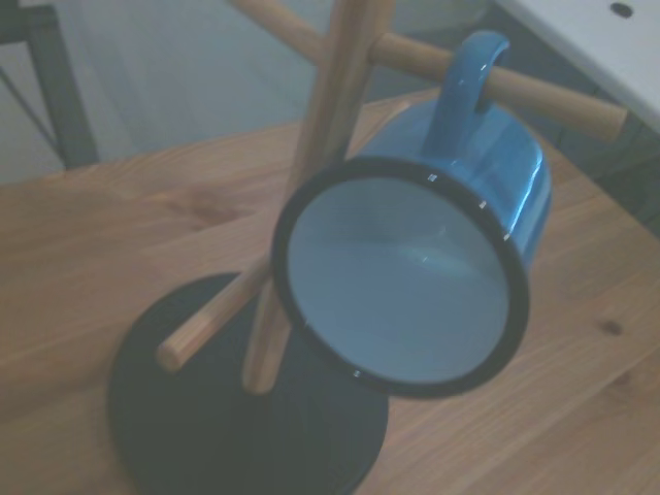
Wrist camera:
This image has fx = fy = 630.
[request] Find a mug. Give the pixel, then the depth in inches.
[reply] (413, 258), 8.1 inches
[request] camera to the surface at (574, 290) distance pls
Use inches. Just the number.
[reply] 19.2
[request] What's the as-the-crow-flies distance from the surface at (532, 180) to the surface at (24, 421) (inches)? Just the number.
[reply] 10.9
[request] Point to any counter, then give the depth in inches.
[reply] (93, 258), 16.0 inches
